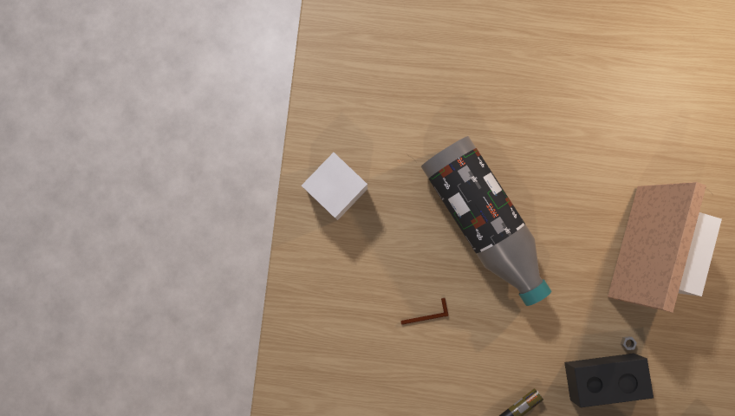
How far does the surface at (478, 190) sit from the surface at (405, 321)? ~16.1 cm.
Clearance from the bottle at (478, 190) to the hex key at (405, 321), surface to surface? ~5.5 cm.
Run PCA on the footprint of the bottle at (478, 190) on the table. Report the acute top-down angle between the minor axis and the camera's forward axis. ~58°.
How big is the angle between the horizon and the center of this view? ~85°.
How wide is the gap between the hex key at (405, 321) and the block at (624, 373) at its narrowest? ~13.2 cm.
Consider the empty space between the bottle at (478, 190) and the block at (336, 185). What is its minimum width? ~5.9 cm.
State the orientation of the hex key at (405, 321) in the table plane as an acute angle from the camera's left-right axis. ~11°.
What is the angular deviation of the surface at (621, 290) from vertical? ~13°.
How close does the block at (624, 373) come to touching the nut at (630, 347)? ~0.5 cm.
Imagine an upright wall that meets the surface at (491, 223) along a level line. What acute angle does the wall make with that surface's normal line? ~11°.
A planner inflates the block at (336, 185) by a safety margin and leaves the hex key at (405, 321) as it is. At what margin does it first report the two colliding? ~12.7 cm.
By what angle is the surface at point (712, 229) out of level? ~0°.
